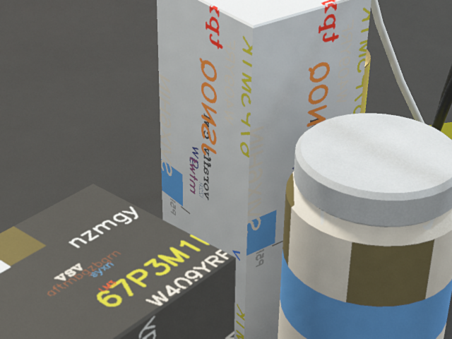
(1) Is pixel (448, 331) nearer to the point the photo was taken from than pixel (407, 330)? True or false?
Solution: false
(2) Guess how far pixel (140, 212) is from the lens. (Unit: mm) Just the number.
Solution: 305
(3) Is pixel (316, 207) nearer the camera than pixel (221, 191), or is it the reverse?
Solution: pixel (316, 207)
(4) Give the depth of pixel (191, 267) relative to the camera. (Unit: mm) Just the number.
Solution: 280
